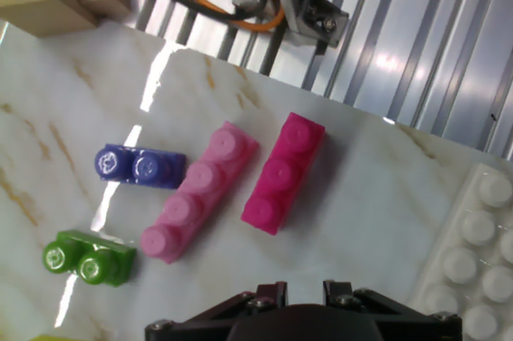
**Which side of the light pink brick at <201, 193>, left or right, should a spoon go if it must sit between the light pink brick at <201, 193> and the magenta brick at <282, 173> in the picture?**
Right.

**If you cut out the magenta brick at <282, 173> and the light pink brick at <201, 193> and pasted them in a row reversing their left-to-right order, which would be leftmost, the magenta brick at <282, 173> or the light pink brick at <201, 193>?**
The magenta brick.

